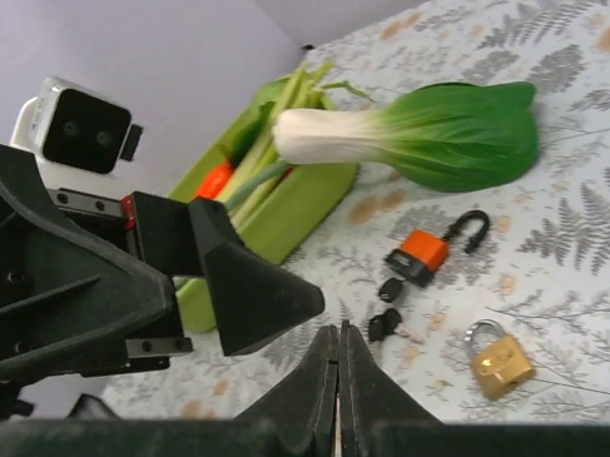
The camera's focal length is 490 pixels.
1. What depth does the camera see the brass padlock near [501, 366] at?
Estimated at 32.7 cm.
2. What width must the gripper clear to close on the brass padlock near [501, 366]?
roughly 3.6 cm
